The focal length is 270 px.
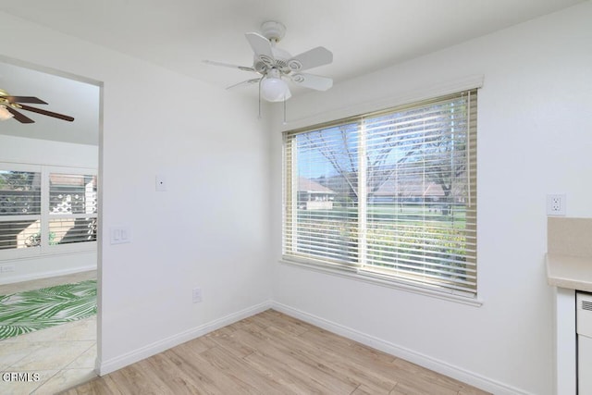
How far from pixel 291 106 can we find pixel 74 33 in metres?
1.88

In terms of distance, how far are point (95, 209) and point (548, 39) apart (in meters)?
6.92

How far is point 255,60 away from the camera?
1594 mm

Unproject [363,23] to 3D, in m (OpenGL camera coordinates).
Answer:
(0.43, 1.10, -1.72)

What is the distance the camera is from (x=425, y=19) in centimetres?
167

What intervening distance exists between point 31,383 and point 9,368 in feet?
1.23

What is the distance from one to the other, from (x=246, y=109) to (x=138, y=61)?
1.10 metres

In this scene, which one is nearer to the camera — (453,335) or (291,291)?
(453,335)

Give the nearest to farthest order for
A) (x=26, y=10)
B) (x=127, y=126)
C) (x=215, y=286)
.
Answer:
1. (x=26, y=10)
2. (x=127, y=126)
3. (x=215, y=286)

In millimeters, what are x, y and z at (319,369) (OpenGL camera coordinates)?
(181, -1320, -2078)

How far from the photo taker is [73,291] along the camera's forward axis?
157 inches

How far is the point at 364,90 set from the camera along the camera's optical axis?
7.96ft

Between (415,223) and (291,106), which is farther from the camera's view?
(291,106)

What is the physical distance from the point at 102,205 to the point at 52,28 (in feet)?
3.97

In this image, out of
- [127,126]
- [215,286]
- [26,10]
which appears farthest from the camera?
[215,286]

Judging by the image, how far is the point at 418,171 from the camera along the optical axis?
84.6 inches

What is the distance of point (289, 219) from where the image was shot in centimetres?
311

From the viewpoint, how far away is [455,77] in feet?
6.39

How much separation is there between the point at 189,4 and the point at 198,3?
6cm

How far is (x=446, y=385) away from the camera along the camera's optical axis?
6.17 ft

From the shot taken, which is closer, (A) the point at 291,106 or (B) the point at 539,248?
(B) the point at 539,248

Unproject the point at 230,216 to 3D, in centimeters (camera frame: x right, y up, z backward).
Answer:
(-69, -19, -285)

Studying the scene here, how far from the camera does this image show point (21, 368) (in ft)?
6.81
